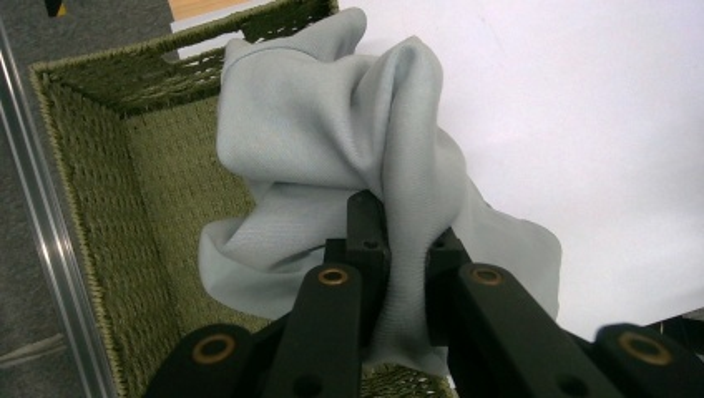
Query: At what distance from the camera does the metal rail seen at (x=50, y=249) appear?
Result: about 104.4 cm
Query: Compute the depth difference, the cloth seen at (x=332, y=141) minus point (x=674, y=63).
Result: about -31.8 cm
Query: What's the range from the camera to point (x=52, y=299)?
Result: about 104.6 cm
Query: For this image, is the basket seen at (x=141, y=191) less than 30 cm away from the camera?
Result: no
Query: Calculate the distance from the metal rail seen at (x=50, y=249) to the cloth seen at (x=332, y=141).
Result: about 129.3 cm
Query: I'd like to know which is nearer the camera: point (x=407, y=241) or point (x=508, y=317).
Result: point (x=508, y=317)
